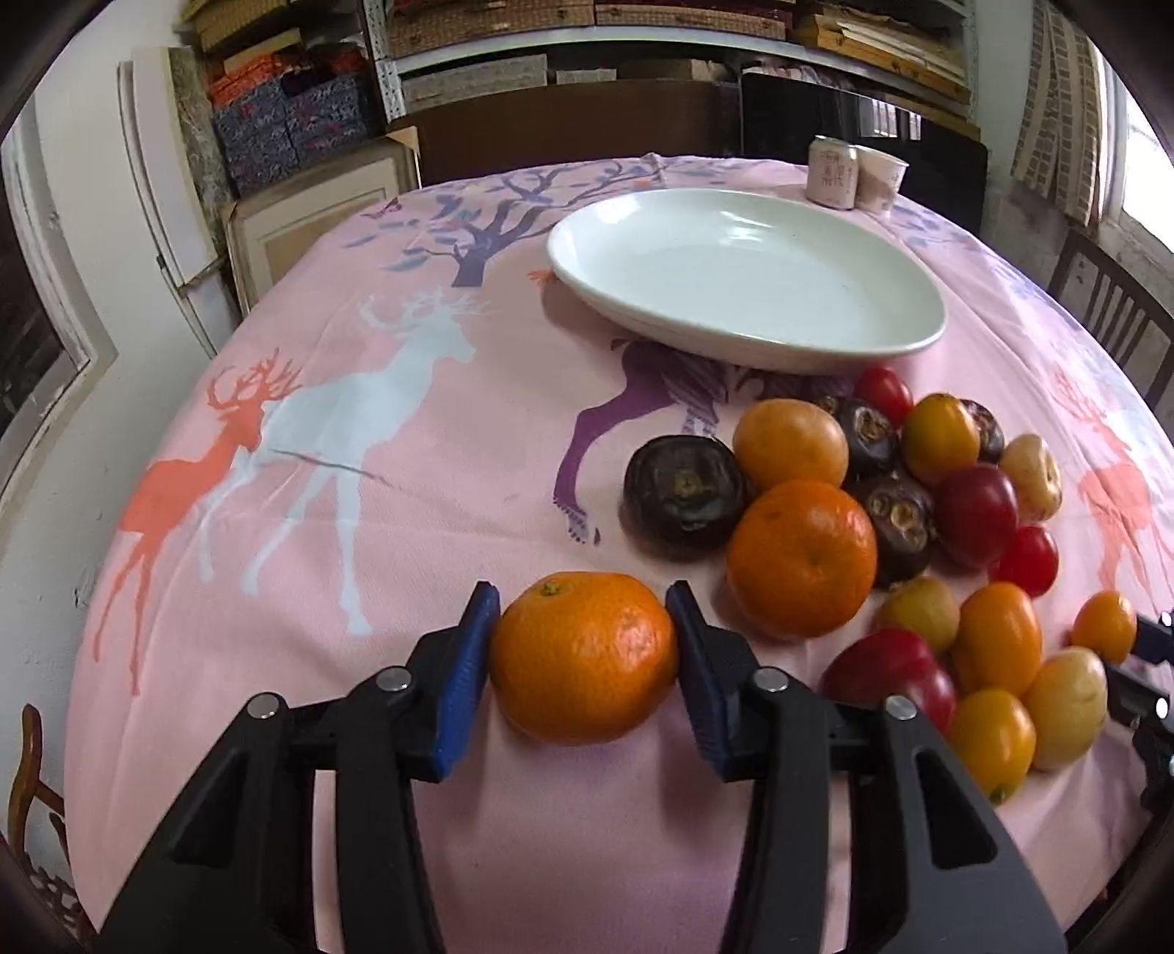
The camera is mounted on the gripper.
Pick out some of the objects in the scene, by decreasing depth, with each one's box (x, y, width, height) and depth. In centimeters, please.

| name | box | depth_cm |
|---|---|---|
| picture frame | [222, 127, 198, 188] | 91.7 |
| drink can | [806, 136, 53, 74] | 37.0 |
| paper cup | [856, 145, 52, 71] | 35.9 |
| white oval plate | [548, 189, 398, 185] | 25.8 |
| red cherry tomato | [853, 366, 61, 63] | 16.3 |
| red cherry tomato | [821, 628, 136, 106] | 8.3 |

